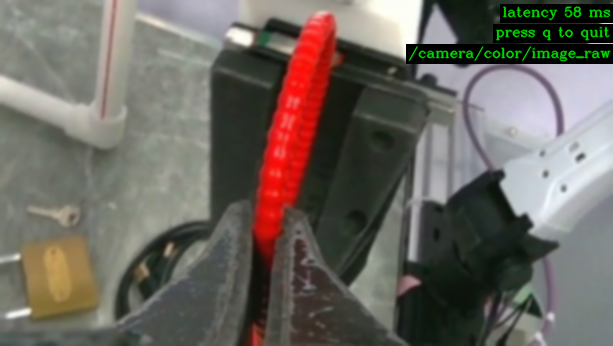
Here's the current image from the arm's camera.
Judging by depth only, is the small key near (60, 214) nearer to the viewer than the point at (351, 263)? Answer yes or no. no
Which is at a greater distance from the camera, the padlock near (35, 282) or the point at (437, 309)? the point at (437, 309)
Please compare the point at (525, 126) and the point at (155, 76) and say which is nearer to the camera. the point at (155, 76)
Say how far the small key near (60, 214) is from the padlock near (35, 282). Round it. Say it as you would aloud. eight centimetres
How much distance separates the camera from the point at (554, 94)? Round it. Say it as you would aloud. eighty centimetres
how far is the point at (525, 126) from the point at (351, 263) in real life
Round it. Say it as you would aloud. sixty-eight centimetres
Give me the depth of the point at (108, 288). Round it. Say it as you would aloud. fifty-three centimetres
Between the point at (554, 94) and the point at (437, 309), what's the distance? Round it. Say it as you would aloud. thirty-five centimetres
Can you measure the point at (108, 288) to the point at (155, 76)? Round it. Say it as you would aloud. twenty-six centimetres
